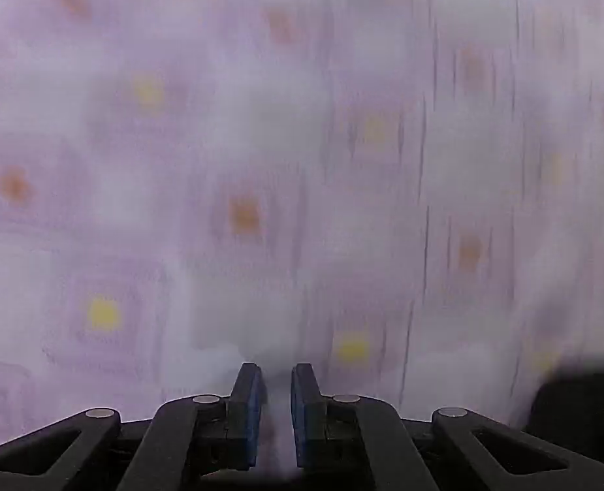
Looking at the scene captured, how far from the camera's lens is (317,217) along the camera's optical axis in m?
0.16

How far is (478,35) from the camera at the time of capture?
0.614 feet

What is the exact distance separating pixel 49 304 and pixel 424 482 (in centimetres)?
12.9

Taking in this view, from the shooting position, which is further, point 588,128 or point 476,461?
point 588,128

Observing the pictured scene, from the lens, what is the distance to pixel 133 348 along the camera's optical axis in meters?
0.14

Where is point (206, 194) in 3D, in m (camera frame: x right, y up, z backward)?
(-0.031, 0.017, -0.158)

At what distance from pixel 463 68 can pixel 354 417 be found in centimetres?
14.8

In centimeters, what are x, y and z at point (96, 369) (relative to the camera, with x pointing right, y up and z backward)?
(-6.5, -3.9, -14.2)

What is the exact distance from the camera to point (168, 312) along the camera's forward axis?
0.15 m

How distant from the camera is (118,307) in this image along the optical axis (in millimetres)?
147

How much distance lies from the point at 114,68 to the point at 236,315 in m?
0.10

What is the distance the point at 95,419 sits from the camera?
0.288 ft

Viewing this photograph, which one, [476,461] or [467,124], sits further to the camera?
[467,124]

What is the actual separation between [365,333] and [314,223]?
40 mm

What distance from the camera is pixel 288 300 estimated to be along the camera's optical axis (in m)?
0.15

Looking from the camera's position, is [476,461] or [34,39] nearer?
[476,461]

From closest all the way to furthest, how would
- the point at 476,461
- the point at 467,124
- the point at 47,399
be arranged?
the point at 476,461, the point at 47,399, the point at 467,124

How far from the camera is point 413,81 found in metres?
0.18

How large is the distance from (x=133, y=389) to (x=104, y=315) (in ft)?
0.08

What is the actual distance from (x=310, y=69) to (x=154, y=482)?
149 millimetres

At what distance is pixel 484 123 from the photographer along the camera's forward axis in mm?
178

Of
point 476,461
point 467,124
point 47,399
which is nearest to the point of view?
point 476,461

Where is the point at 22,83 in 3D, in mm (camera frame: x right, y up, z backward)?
(-104, 63, -155)
